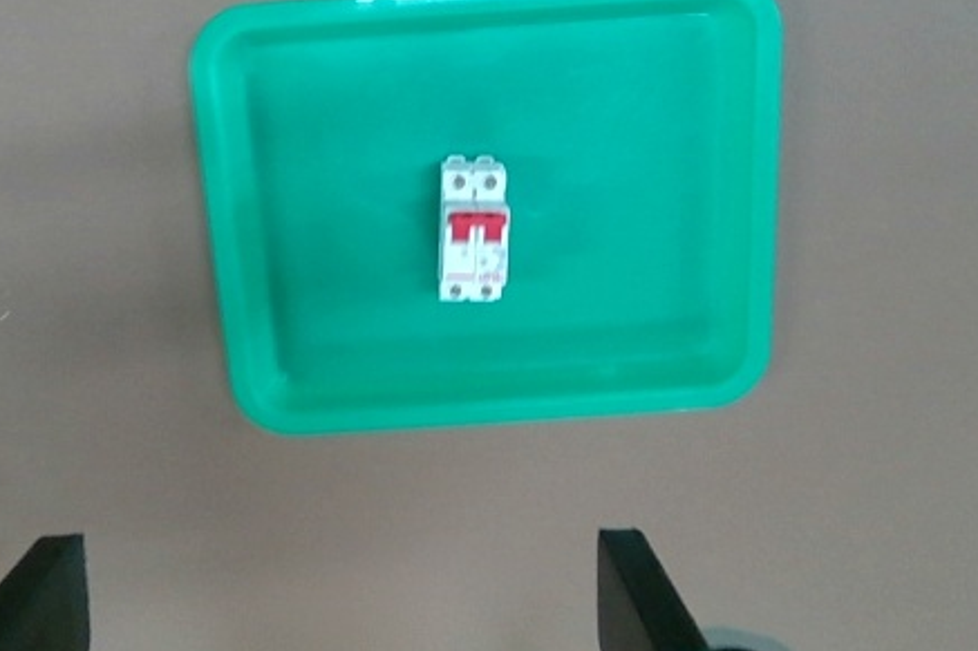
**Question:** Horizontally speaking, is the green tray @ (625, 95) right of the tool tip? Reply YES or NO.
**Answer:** YES

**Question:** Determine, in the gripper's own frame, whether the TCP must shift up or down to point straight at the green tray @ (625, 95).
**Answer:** up

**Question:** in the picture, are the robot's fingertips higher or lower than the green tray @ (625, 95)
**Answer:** lower

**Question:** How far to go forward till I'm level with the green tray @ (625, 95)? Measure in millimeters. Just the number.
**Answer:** 364

